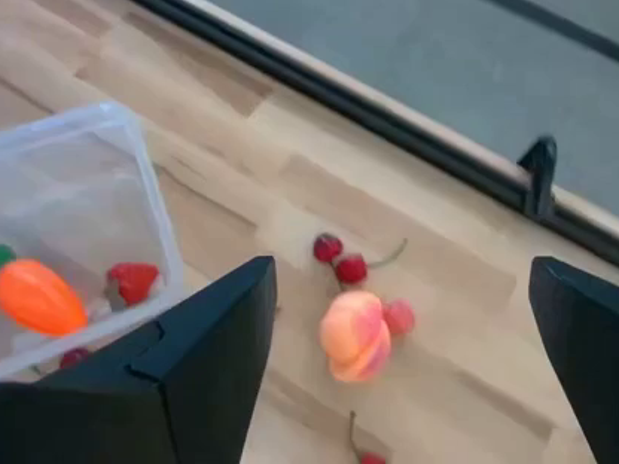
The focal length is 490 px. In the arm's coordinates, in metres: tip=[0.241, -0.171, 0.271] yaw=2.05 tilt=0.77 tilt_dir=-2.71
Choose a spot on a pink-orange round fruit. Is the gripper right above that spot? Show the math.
Pink-orange round fruit: at (353, 333)
Going straight down, the gripper lands at: (371, 368)
Gap right in the image ≈ -0.014 m
Gap up in the image ≈ 0.022 m
Image right, in the arm's axes = (cos(yaw), sin(yaw)) = (cos(2.05), sin(2.05)) = (-0.461, 0.887)
Image up, in the arm's axes = (-sin(yaw), cos(yaw)) = (-0.887, -0.461)
Move = gap right * image right + gap up * image up = -0.014 * (-0.461, 0.887) + 0.022 * (-0.887, -0.461) = (-0.013, -0.023) m
New position = tip + move = (0.241, -0.171) + (-0.013, -0.023) = (0.228, -0.194) m
Distance to move = sqrt((-0.013)^2 + (-0.023)^2) = 0.026 m
Lined up (within 0.02 m)? 0.026 >= 0.02, so no
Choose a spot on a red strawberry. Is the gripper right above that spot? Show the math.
Red strawberry: at (133, 281)
Going straight down, the gripper lands at: (371, 368)
Gap right in the image ≈ -0.185 m
Gap up in the image ≈ 0.063 m
Image right, in the arm's axes = (cos(yaw), sin(yaw)) = (cos(2.05), sin(2.05)) = (-0.461, 0.887)
Image up, in the arm's axes = (-sin(yaw), cos(yaw)) = (-0.887, -0.461)
Move = gap right * image right + gap up * image up = -0.185 * (-0.461, 0.887) + 0.063 * (-0.887, -0.461) = (0.029, -0.193) m
New position = tip + move = (0.241, -0.171) + (0.029, -0.193) = (0.270, -0.364) m
Distance to move = sqrt(0.029^2 + (-0.193)^2) = 0.195 m
Lined up (within 0.02 m)? 0.195 >= 0.02, so no
